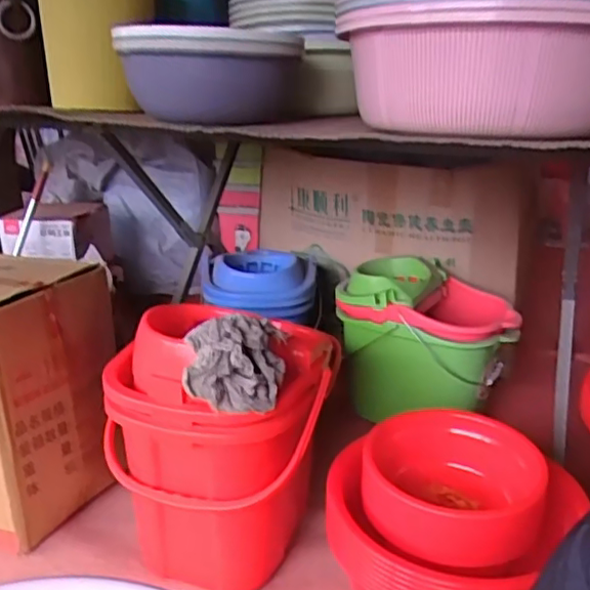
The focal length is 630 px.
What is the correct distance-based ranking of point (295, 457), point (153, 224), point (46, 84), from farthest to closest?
1. point (153, 224)
2. point (46, 84)
3. point (295, 457)

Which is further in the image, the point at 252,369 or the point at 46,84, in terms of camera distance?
the point at 46,84

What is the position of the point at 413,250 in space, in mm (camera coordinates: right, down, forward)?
(276, -104, 1476)

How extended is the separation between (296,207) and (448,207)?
0.363 m

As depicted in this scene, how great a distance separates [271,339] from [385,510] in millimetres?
275

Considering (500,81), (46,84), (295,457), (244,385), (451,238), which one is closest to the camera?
(500,81)

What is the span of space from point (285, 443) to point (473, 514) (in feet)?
0.832

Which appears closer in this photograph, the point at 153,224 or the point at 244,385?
the point at 244,385

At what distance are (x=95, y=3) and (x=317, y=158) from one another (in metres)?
0.575

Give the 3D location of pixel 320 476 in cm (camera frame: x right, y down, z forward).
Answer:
(5.2, 37.7, 131.1)

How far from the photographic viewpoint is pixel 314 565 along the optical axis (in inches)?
38.59

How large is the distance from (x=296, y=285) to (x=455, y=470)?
532mm

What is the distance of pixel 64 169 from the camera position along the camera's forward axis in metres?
2.017

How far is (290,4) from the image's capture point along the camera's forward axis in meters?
1.121

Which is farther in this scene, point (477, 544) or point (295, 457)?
point (295, 457)

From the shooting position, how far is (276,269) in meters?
1.391

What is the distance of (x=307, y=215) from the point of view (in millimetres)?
1530

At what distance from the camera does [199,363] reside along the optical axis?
77.0 centimetres

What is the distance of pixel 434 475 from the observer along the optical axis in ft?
3.170

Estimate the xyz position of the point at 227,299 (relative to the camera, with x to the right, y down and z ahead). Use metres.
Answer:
(-0.141, 0.010, 1.330)

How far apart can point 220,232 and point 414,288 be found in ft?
3.015

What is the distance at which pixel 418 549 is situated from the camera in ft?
2.661

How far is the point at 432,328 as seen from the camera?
120.1 cm
